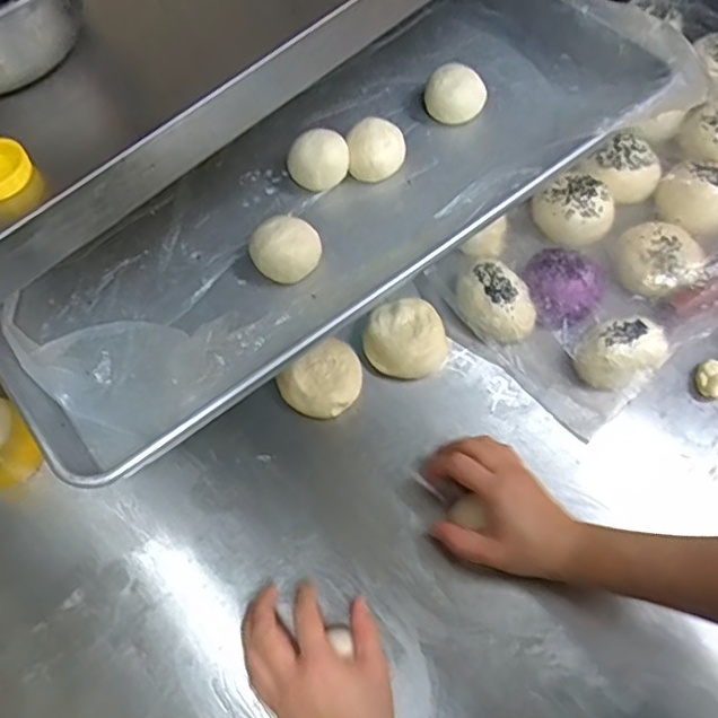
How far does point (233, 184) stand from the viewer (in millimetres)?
576

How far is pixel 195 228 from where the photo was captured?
0.550 m

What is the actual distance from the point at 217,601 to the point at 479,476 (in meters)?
0.242

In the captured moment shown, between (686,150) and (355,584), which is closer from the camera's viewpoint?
(355,584)

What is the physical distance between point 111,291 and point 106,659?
30.1 cm

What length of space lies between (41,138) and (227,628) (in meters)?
0.399

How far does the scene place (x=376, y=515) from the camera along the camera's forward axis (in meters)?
0.561

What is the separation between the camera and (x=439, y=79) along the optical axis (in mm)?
583

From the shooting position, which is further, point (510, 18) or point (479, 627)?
point (510, 18)

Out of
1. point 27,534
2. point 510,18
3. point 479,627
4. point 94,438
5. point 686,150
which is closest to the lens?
point 94,438

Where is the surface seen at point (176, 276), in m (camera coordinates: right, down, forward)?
(-0.152, -0.069, 0.524)

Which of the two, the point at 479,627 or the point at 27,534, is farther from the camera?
the point at 27,534

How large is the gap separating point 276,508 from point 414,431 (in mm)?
148

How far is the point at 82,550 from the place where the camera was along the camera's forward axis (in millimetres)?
553

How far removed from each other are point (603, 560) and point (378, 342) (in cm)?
27.7

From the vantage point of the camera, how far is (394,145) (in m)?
0.555

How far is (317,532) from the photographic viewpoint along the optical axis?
0.556m

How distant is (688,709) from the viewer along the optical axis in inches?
19.09

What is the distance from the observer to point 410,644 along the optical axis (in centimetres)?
50.7

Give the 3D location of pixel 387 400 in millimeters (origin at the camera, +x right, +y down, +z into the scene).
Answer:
(28, 40, 614)

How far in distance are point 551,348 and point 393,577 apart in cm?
26.1

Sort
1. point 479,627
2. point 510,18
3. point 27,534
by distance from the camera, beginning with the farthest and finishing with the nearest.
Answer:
point 510,18 > point 27,534 > point 479,627

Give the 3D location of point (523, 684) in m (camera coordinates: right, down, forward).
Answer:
(0.128, 0.253, 0.489)
